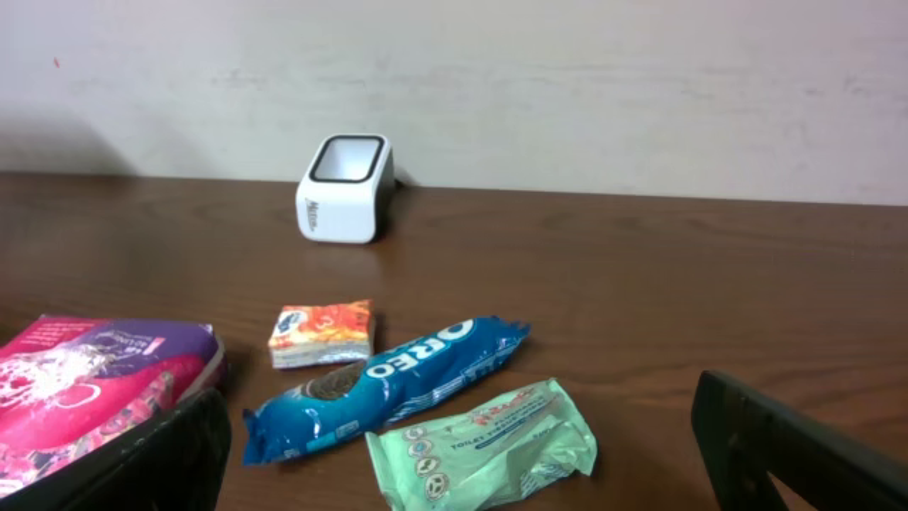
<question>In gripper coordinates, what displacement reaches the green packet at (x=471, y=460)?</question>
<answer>Measured from the fingertips in the gripper frame, the green packet at (x=471, y=460) lies 1.1 cm to the right, 12.3 cm down and 9.8 cm forward.</answer>
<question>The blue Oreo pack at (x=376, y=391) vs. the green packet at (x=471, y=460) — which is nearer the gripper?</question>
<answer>The green packet is the closer one.</answer>
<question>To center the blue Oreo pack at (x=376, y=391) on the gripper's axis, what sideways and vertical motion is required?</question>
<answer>Move the gripper 4.6 cm to the left and 12.2 cm down.</answer>
